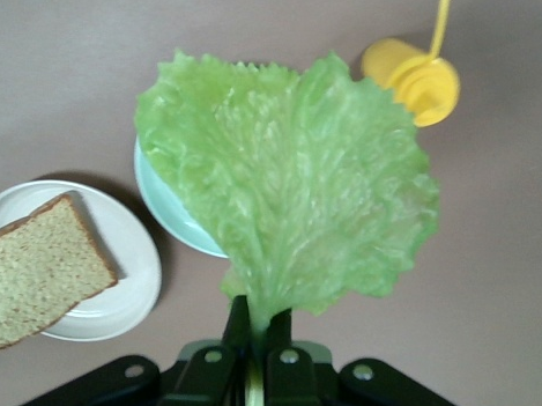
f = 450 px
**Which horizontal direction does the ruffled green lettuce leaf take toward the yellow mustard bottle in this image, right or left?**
right

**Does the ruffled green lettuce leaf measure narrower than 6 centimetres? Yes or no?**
no

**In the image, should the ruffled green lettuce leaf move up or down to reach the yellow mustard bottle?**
up

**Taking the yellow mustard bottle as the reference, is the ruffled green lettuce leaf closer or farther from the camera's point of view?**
closer

